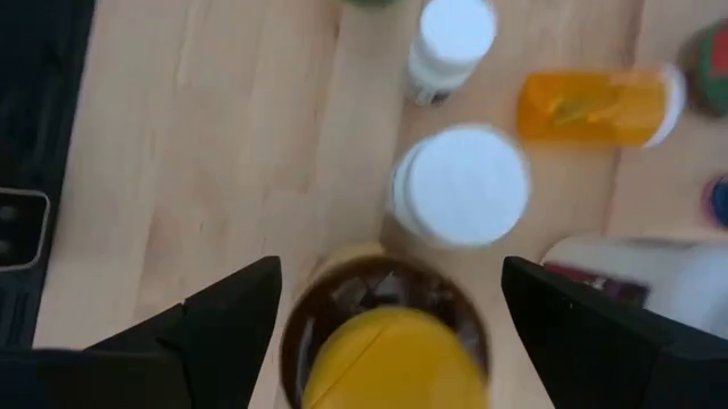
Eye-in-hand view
(1) Operator check: the white-capped bottle left or right of TCP? Answer in a sentence.
Solution: To line up with the white-capped bottle, the gripper must shift right.
(2) Forward distance along the gripper's axis, fingertips to the white-capped bottle? Answer in a sentence.
Solution: Only counting the approach direction, the white-capped bottle is forward of the fingertip plane by 0.025 metres.
